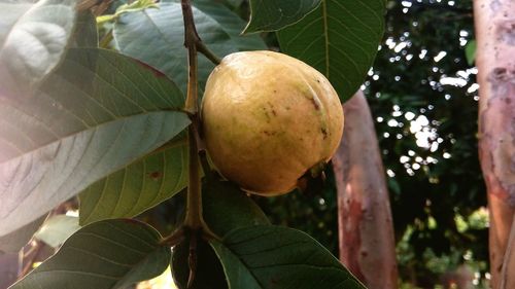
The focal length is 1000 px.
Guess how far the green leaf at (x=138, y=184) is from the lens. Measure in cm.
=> 46.6 cm
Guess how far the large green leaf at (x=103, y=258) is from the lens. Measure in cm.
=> 40.9 cm
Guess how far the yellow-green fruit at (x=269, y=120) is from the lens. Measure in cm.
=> 39.9 cm
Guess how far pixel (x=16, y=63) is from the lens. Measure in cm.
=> 35.3 cm
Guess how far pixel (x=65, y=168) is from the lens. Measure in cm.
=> 38.4 cm
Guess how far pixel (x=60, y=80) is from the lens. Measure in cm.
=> 39.5 cm
